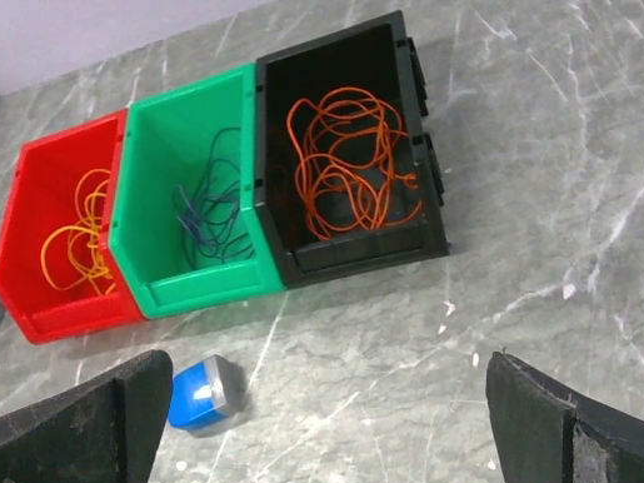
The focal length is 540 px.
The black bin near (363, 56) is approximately 11.9 centimeters in width.
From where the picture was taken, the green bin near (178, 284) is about 41.0 centimeters away.
